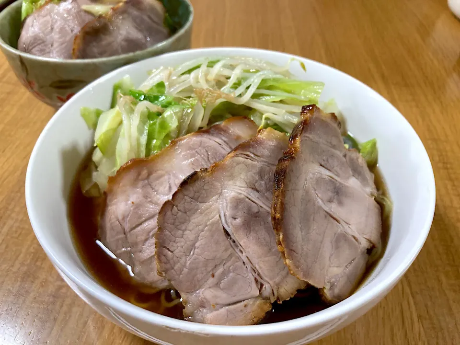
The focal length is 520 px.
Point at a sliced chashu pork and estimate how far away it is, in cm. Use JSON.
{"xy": [325, 207], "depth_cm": 26.7}
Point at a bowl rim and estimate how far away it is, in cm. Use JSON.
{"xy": [252, 328], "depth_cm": 22.0}
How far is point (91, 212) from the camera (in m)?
0.317
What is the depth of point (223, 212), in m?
0.261
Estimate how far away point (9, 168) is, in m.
0.355
